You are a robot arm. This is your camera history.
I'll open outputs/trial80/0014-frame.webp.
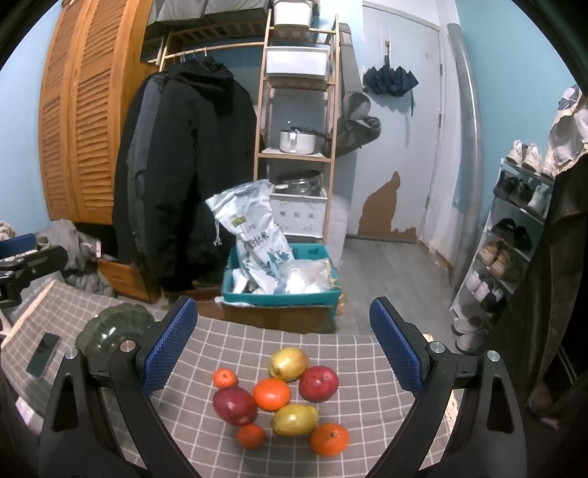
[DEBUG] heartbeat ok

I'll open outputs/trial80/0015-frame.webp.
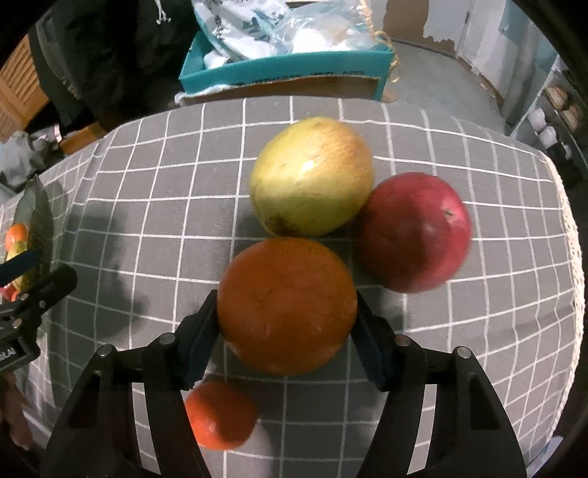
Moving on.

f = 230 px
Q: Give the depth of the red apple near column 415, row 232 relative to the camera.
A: 9.1 centimeters
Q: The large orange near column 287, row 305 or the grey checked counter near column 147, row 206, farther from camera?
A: The grey checked counter
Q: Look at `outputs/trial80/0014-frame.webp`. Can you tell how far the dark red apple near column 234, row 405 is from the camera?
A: 27.0 centimeters
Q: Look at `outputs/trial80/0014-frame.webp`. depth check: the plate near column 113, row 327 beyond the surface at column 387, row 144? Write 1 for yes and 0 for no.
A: 0
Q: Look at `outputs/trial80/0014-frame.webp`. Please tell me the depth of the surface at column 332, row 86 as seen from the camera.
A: 75.3 centimeters
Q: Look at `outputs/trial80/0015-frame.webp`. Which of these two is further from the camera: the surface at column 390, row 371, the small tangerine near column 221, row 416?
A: The small tangerine near column 221, row 416
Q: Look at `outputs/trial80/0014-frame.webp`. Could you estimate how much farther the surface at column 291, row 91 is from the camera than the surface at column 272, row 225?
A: 15.9 centimeters
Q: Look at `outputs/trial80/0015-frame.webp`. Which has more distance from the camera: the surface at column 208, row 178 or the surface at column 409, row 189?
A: The surface at column 208, row 178
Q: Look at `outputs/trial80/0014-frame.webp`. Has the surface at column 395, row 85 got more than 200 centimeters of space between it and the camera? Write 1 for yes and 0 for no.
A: 0
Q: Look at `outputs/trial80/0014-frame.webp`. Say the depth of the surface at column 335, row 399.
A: 34.4 centimeters
